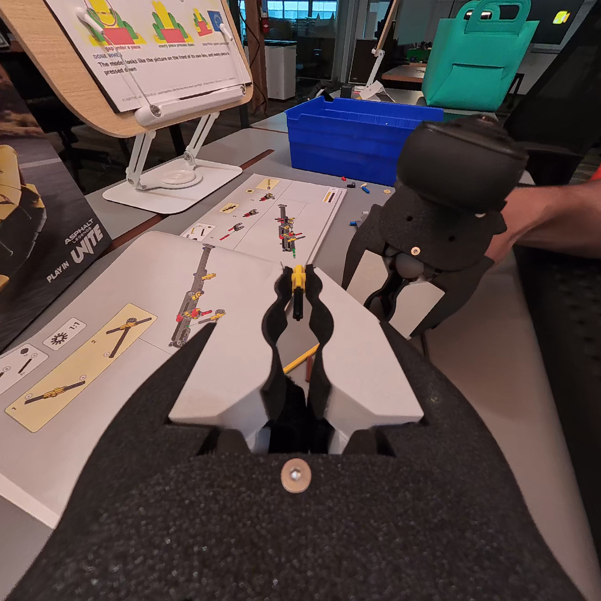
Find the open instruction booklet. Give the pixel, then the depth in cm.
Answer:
(156,325), 24.6 cm

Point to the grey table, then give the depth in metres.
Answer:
(471, 374), 0.225 metres

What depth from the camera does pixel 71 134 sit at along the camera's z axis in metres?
1.82

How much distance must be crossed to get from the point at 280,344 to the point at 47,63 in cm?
34.5

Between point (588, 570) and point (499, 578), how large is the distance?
20.2 cm

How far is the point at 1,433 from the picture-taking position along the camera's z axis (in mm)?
181

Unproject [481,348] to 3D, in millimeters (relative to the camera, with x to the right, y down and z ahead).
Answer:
(175, 46, 245)

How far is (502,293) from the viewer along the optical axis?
29.8 cm

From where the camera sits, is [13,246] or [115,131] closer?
[13,246]

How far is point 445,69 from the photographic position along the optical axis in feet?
3.32

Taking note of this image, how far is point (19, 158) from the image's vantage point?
230 mm

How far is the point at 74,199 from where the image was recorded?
0.28 m

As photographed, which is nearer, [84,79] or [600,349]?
[600,349]

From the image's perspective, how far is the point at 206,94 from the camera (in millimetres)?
377

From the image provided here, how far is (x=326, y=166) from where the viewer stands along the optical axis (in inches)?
20.60

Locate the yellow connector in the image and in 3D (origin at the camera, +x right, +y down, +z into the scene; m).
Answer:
[298,279], at (-0.001, -0.011, 0.135)

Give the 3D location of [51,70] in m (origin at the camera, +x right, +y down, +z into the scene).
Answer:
(-0.237, -0.219, 0.240)

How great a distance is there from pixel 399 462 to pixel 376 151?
529mm

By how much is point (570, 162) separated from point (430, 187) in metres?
1.19

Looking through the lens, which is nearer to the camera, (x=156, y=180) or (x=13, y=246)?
(x=13, y=246)
